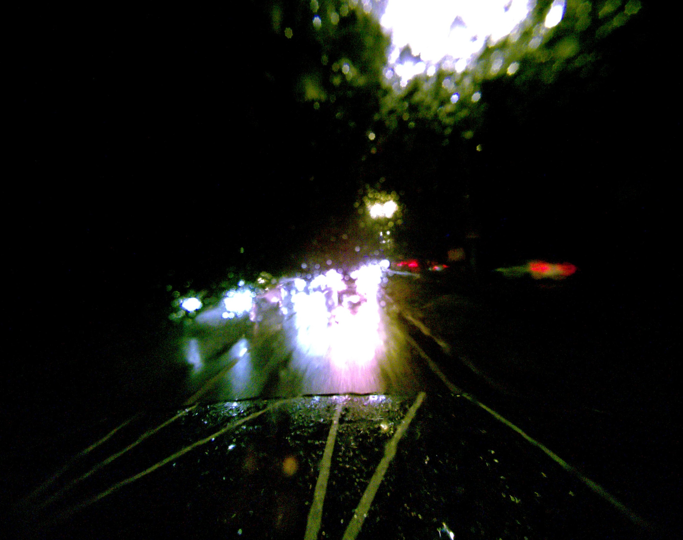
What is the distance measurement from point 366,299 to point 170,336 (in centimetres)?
860

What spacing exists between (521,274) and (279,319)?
51.4 ft

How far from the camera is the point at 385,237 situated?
3740cm

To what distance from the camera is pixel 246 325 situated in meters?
7.23

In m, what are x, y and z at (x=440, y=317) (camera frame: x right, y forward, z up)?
(2.79, 6.89, -1.28)

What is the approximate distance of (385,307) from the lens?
998cm

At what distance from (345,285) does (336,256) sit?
2595 inches

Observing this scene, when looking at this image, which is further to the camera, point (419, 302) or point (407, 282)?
point (407, 282)

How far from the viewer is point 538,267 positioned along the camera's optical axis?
14.4m

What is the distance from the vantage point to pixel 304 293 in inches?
703

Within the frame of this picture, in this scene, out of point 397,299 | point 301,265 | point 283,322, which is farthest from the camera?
point 301,265

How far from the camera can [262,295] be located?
8.13m

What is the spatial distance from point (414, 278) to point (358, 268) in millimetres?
5521

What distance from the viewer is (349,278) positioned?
1200cm

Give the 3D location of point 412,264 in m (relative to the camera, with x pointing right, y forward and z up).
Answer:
(18.89, 65.28, 2.32)

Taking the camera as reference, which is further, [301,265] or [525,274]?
[301,265]

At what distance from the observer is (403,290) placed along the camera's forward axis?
13.5 metres

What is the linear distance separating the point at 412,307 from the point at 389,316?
126 cm

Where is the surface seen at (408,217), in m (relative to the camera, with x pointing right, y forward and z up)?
(0.53, 1.94, 0.45)

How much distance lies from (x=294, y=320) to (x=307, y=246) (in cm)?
5006

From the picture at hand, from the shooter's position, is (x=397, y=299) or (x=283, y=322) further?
(x=397, y=299)

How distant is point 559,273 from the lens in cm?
1298

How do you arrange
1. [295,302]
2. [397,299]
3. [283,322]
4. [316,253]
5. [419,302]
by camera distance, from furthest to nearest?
1. [316,253]
2. [295,302]
3. [397,299]
4. [419,302]
5. [283,322]
